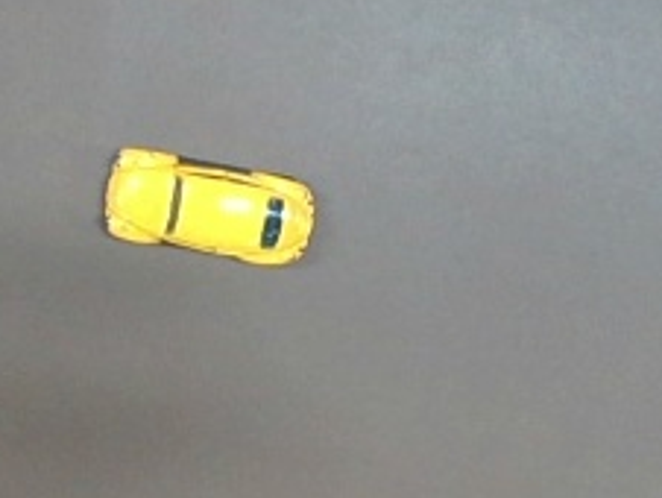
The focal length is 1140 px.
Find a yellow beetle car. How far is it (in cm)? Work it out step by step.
Pixel: (165, 197)
Edges: (106, 189), (311, 225)
Size in the image = sqrt((311 - 106)**2 + (225 - 189)**2) = 208 px
Actual size ~ 10.6 cm
Depth = focal length * actual size / size in the image = 1140 * 10.6 / 208 = 58.1 cm
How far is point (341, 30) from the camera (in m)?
0.58
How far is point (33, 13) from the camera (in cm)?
58.0
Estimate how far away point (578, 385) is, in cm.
60.5
